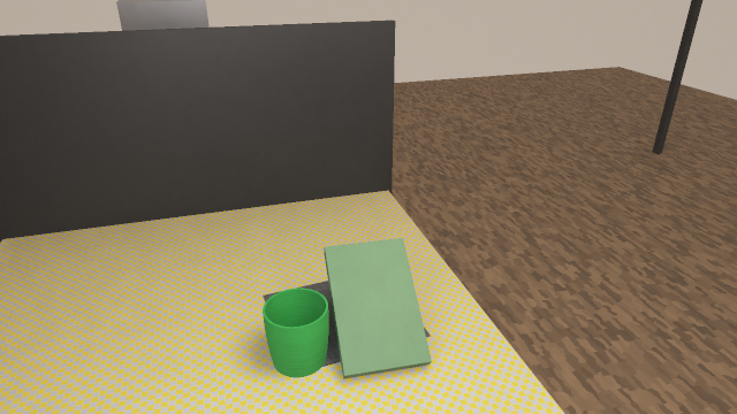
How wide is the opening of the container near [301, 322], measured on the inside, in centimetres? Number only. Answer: 10.7
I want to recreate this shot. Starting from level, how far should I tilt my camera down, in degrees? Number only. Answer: 27
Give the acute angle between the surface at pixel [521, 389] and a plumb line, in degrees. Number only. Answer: 90
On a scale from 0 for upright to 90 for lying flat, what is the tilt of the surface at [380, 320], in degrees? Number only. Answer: 55
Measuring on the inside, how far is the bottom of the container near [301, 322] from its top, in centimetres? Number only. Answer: 11.6
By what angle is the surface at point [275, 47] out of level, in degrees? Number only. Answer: 90
